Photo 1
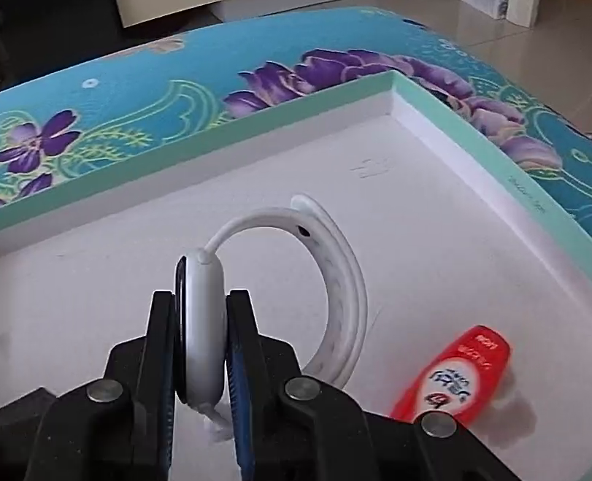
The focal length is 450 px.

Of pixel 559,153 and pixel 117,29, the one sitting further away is pixel 117,29.
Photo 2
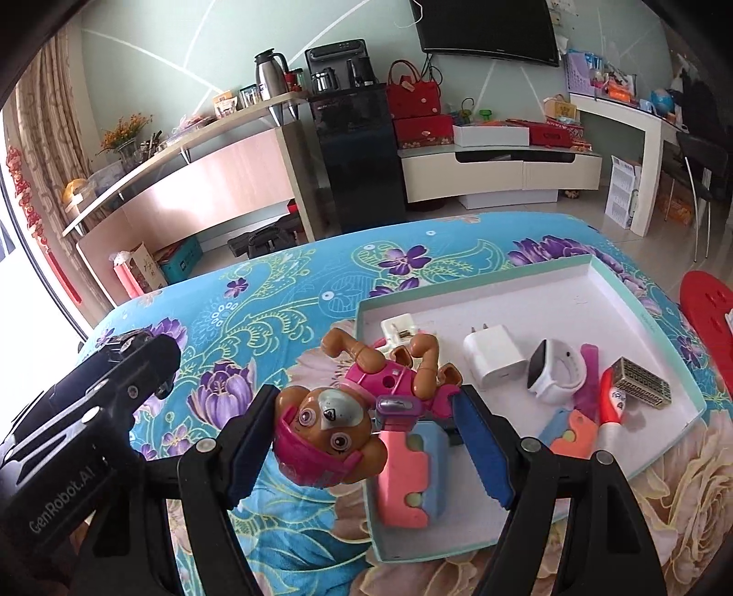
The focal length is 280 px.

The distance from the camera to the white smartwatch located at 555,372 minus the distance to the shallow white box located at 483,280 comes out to -10.4 cm.
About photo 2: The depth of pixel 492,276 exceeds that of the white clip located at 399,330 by 7.8 cm.
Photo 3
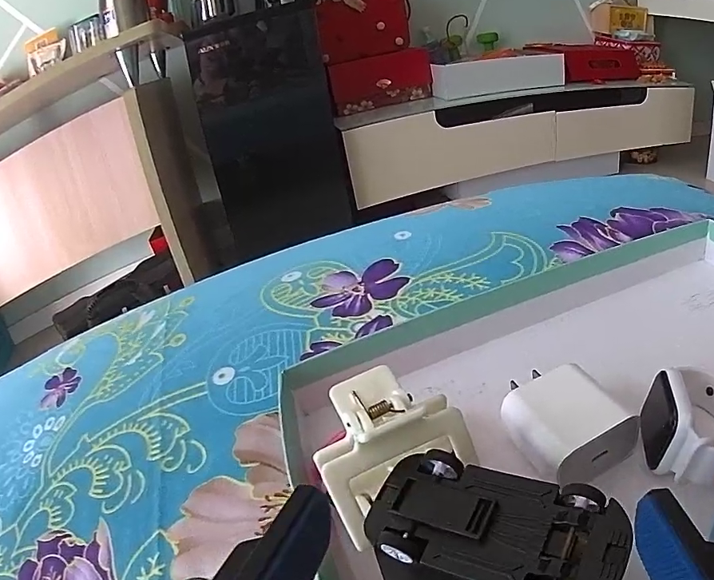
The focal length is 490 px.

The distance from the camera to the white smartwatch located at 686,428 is 14.1 cm.
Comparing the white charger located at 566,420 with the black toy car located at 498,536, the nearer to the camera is the black toy car.
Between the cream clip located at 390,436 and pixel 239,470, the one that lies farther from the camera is pixel 239,470.
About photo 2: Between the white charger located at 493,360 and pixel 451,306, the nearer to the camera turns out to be the white charger located at 493,360.
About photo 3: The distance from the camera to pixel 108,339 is 36.6 cm.
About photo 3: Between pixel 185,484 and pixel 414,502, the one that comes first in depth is pixel 414,502.
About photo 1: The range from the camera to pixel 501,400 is 16.2 cm.
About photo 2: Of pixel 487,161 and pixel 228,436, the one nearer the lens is pixel 228,436.
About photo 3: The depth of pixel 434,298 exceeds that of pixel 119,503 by 7.9 cm.
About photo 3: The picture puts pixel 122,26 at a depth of 97.1 cm.
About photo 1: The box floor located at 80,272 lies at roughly 20.5 cm from the camera.
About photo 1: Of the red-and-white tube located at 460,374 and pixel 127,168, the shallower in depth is the red-and-white tube located at 460,374.
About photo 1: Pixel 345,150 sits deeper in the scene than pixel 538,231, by 5.5 cm.
